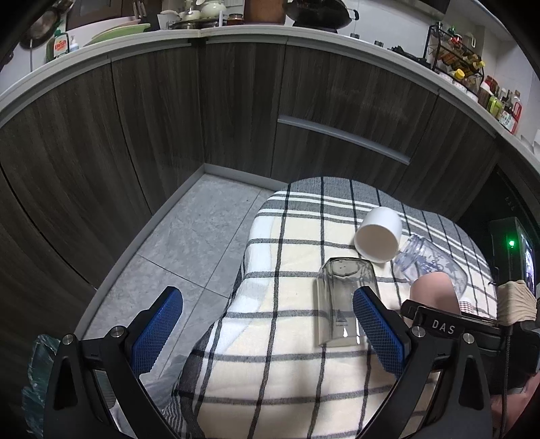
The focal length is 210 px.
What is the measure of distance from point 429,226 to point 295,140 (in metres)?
0.66

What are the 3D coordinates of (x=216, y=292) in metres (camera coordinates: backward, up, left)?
(-0.748, -0.241, 0.195)

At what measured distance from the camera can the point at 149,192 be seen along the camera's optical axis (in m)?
0.75

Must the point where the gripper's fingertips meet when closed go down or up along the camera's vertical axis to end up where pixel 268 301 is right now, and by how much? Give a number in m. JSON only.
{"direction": "down", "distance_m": 0.052}

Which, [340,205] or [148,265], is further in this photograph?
[148,265]

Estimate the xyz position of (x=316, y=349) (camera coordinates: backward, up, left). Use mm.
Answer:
(-202, -136, -55)

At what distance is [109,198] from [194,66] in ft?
2.13

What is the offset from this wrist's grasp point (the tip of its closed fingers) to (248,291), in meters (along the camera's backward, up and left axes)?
(-0.113, -0.042, 0.023)

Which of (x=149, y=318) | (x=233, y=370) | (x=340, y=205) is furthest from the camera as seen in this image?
(x=340, y=205)

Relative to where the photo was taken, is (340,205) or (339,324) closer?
(339,324)

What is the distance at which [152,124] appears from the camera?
0.62 metres

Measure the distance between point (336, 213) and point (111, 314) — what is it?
866 millimetres

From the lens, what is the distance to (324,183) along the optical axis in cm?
40.1

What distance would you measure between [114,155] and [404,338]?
0.76 m

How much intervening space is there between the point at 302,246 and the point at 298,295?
7.7 centimetres

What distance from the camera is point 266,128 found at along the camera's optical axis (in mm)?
840

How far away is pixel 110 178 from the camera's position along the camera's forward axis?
525 mm

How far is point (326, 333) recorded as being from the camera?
186mm

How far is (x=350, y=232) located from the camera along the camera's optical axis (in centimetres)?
32.1

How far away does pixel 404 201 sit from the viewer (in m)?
0.84

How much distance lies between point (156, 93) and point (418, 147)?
104.2 cm

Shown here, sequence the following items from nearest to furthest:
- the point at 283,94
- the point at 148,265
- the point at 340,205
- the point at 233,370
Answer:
1. the point at 233,370
2. the point at 340,205
3. the point at 283,94
4. the point at 148,265

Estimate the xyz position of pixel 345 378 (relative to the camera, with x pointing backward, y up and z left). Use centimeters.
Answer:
(-17.8, -16.8, -8.8)

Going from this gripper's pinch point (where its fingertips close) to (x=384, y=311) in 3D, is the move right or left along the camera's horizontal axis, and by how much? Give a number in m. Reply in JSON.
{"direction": "right", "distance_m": 0.054}

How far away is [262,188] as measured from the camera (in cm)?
113.5

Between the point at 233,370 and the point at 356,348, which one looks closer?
the point at 233,370

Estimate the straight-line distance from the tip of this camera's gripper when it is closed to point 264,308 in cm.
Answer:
11.6
